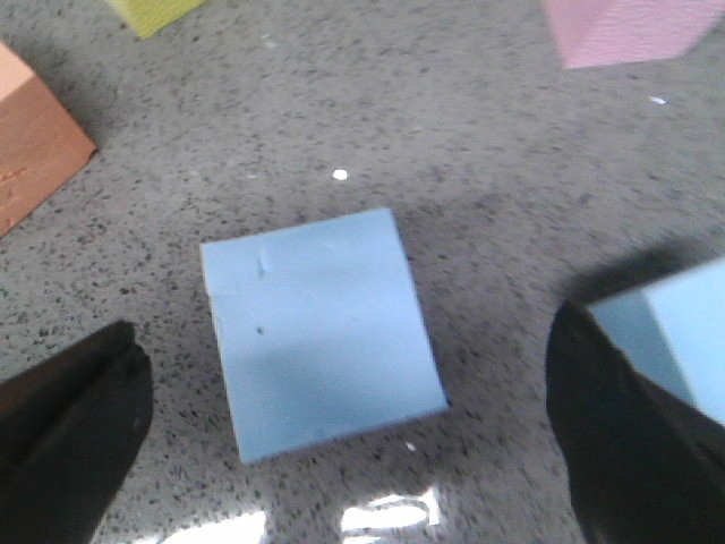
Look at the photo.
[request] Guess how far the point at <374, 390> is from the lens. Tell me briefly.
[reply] Around 6.2 in.
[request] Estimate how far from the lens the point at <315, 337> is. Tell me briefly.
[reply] The depth is 6.3 in.
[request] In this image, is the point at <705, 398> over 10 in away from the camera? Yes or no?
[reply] no
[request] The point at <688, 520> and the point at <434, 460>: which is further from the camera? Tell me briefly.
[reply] I think the point at <434, 460>.
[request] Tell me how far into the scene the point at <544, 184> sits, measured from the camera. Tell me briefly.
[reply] Looks like 9.6 in.
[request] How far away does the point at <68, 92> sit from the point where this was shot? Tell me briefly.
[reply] Maybe 9.1 in.
